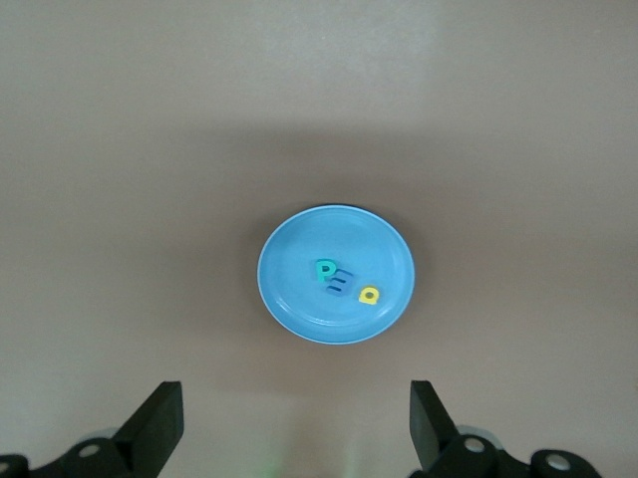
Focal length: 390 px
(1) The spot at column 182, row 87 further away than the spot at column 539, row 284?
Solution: no
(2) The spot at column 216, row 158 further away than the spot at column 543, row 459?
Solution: yes
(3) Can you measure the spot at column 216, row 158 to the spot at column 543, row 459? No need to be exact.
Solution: around 0.43 meters
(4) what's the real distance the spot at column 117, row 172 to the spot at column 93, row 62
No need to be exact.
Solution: around 0.12 meters
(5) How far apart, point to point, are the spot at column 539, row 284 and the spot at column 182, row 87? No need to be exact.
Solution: around 0.51 meters
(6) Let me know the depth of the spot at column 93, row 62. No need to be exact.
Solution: around 0.42 meters
